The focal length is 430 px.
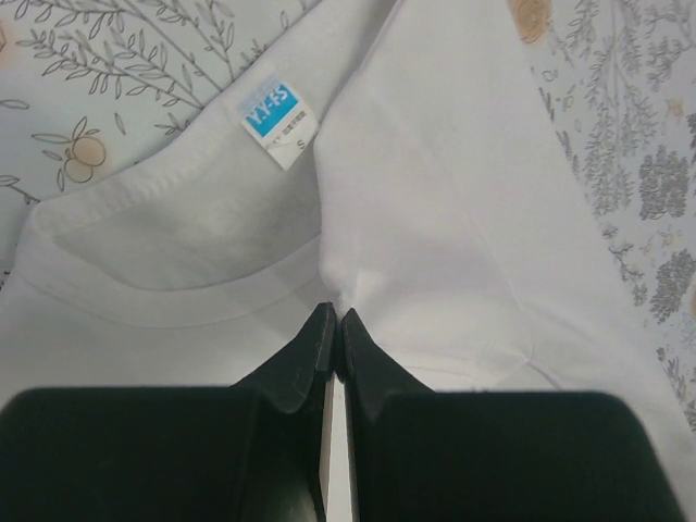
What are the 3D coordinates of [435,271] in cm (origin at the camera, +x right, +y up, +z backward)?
(5.0, -0.3, -22.2)

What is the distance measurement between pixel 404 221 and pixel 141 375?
0.14m

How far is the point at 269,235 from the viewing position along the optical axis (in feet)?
0.59

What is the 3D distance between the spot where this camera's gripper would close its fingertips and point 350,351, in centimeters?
5.0

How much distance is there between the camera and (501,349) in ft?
0.84

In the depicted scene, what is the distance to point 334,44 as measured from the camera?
0.17 m

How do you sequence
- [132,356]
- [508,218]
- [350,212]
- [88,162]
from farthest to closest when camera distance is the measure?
[508,218] → [350,212] → [132,356] → [88,162]

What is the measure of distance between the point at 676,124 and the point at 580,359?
177mm

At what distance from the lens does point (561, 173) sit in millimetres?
250

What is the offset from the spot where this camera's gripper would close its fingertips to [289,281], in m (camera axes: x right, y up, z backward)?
(-0.021, 0.011, -0.040)

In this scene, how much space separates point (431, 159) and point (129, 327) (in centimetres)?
15.2

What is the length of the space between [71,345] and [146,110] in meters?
0.09

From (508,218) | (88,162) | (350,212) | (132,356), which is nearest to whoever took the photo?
(88,162)

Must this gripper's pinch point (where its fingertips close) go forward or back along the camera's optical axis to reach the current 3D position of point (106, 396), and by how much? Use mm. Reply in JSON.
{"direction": "back", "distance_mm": 116}

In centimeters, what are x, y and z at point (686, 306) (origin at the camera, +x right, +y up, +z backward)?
(29.9, -3.5, -36.2)

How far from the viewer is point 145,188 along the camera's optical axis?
0.15 meters

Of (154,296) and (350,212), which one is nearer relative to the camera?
(154,296)

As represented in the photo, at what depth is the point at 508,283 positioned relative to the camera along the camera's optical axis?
0.817 feet

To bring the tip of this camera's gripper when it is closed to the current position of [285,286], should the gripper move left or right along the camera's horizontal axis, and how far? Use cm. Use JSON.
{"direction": "left", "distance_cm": 2.3}

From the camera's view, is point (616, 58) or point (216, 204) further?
point (616, 58)

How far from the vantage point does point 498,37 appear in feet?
0.68

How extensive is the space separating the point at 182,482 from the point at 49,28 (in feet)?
0.52

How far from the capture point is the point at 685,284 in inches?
13.88

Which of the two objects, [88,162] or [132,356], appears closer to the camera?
[88,162]

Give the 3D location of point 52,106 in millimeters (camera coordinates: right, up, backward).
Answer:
(-94, 52, -138)

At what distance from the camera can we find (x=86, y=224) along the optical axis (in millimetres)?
150

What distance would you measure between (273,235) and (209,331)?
48 millimetres
